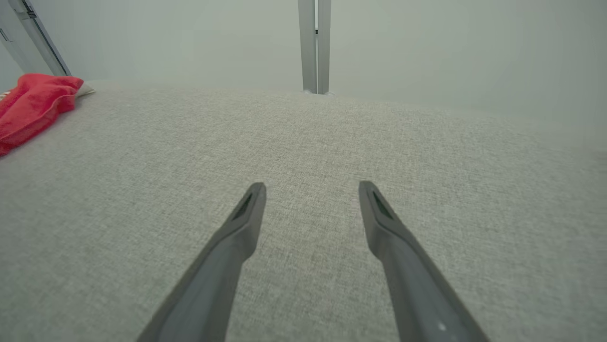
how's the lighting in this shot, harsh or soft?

It's soft and fairly even, with no harsh shadows on the surface.

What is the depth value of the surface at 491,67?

approximately 49 cm

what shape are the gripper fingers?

Long and tapered, narrowing toward the tips

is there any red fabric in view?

Yes, there's a piece of red fabric at the left edge.

